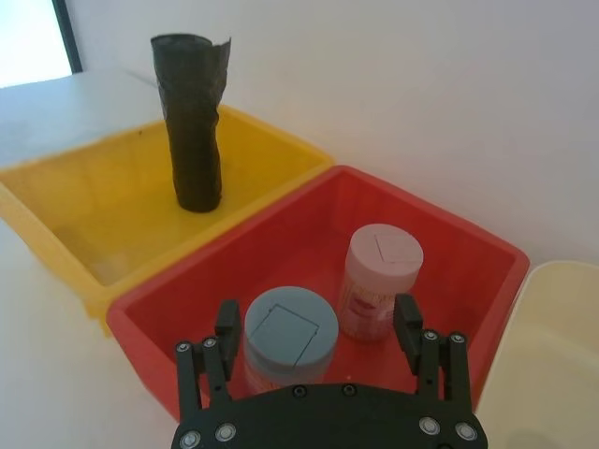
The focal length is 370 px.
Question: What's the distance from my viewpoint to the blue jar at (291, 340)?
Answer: 7.4 inches

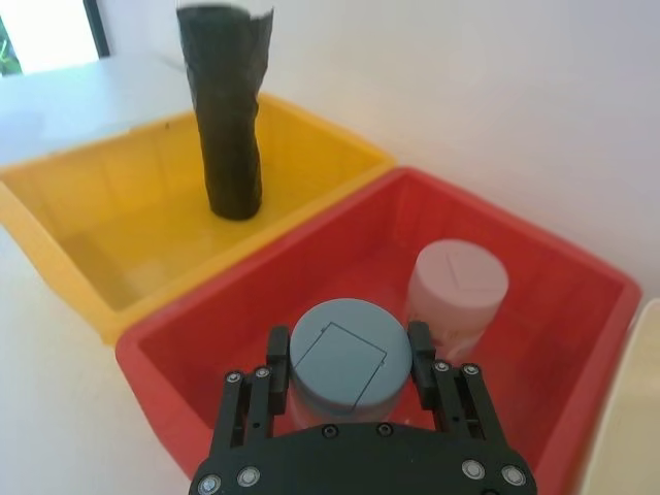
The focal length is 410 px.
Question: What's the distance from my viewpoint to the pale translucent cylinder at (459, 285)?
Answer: 8.4 inches

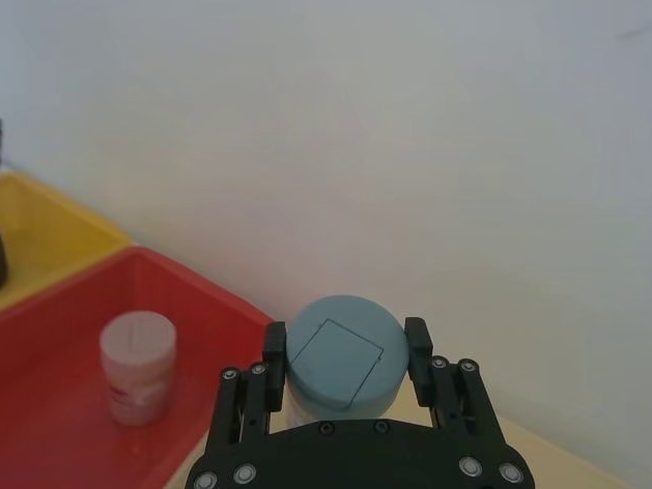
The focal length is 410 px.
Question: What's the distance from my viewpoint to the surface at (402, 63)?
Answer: 11.7 inches

